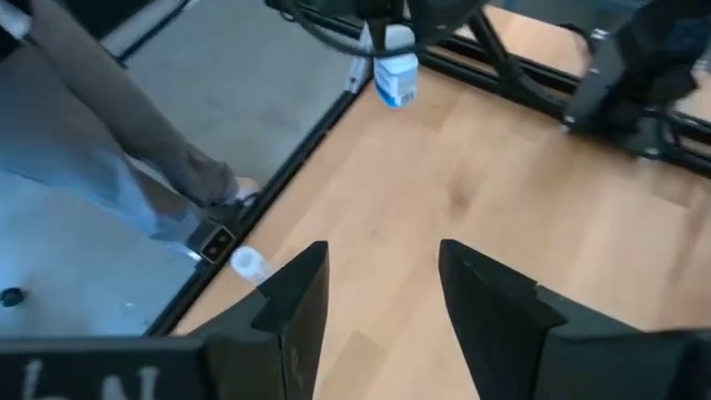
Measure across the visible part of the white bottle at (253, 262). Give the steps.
Physical size ≈ 3.2 cm
Endpoints: (241, 275), (260, 255)
Apparent size = √((260 − 241)² + (275 − 255)²) = 28 px
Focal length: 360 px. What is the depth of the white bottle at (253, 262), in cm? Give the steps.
Depth = focal length × physical size ÷ apparent size = 360 × 3.2 ÷ 28 = 41.1 cm
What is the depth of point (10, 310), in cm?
136.9
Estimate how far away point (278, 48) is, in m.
1.831
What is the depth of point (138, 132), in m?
0.960
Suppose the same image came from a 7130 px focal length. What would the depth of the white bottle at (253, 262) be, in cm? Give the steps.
Depth = focal length × physical size ÷ apparent size = 7130 × 3.2 ÷ 28 = 814.9 cm
